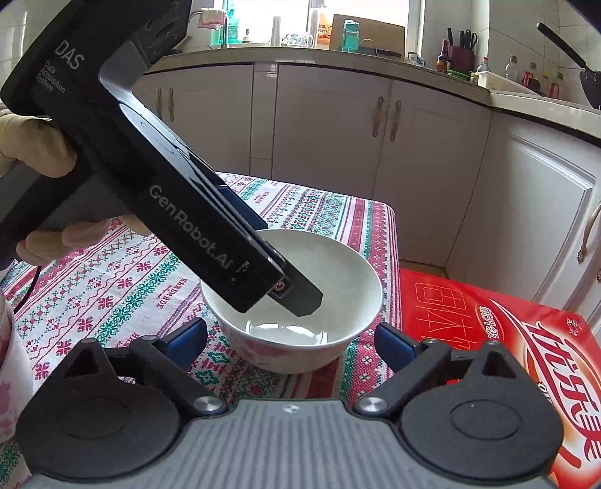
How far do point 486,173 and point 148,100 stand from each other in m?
1.312

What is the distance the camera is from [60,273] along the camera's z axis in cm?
21.8

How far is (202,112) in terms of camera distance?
916 millimetres

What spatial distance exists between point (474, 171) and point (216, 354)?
40.27 inches

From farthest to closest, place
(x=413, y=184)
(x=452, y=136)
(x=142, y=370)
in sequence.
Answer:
(x=413, y=184) > (x=452, y=136) > (x=142, y=370)

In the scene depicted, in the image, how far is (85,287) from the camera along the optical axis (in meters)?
0.209

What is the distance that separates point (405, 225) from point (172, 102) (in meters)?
1.030

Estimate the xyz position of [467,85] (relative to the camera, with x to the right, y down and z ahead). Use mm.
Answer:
(562, -547, 631)

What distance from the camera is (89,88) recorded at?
2.47 inches

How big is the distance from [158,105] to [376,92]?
0.831 meters

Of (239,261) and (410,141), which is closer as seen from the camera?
(239,261)

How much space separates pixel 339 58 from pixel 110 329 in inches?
35.46

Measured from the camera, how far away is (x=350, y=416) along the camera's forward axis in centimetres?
5.1

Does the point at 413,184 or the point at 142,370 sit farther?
the point at 413,184

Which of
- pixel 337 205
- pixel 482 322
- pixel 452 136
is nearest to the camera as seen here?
pixel 482 322

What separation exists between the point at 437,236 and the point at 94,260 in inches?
42.55

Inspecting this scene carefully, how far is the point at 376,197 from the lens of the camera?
0.969m

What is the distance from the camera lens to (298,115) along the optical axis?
2.844 feet

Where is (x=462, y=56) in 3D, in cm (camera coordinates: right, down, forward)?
(78.8, -92.5, 84.5)

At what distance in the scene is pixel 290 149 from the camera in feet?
3.093

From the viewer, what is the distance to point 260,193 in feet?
1.306

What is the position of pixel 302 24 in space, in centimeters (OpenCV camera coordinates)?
(6.2, -122.6, 109.1)

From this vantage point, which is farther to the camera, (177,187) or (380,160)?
(380,160)
